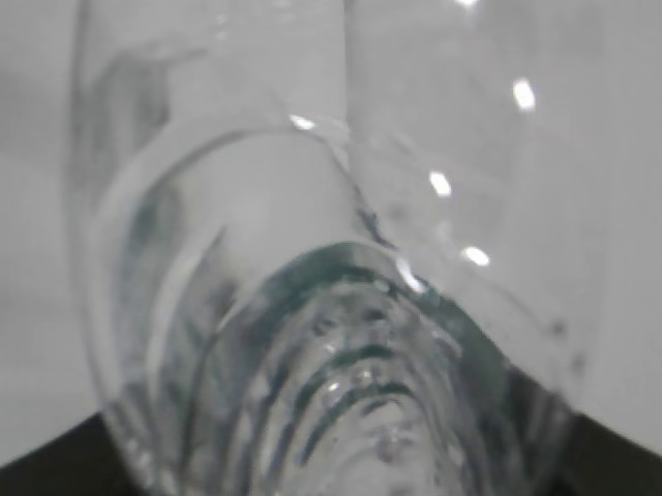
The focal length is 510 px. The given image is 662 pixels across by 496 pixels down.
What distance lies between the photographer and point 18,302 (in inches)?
9.03

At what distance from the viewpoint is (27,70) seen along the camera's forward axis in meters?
0.262

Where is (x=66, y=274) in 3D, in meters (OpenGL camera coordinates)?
(-0.131, -0.022, -0.252)

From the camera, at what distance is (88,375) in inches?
9.80

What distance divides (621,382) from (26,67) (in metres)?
0.419

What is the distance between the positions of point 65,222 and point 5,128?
52 millimetres

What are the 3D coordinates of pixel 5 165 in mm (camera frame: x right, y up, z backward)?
(-153, 30, -240)

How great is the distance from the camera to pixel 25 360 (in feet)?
0.742

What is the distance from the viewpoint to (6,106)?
0.812 feet

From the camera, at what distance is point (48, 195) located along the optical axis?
0.254 meters

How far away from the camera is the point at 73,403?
240 millimetres

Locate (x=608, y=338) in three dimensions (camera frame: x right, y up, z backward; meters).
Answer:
(0.198, -0.078, -0.367)

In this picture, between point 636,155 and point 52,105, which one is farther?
point 636,155

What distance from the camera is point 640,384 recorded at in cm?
35.6

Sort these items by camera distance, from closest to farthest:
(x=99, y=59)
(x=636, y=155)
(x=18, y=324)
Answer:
(x=18, y=324) → (x=99, y=59) → (x=636, y=155)

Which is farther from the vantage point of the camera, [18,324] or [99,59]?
[99,59]

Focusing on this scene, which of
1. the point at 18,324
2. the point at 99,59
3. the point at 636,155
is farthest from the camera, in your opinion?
the point at 636,155

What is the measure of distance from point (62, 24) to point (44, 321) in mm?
167

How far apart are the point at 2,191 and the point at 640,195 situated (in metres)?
0.399

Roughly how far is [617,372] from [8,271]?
1.246 feet

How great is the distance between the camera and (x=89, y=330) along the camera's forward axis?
0.254m

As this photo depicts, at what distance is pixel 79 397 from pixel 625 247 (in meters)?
0.363

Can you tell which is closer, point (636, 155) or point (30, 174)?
point (30, 174)
